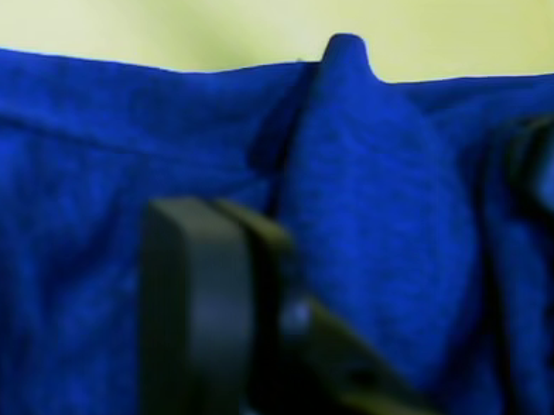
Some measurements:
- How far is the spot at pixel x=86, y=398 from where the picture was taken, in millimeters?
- 168 mm from the camera.
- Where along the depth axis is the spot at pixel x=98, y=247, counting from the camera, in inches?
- Around 7.0 in.
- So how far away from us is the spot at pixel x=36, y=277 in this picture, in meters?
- 0.166 m.
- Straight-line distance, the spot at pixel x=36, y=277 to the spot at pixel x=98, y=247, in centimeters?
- About 1.8 cm apart.
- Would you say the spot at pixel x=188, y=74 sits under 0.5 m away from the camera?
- yep
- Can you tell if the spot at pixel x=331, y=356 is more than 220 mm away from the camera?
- nope
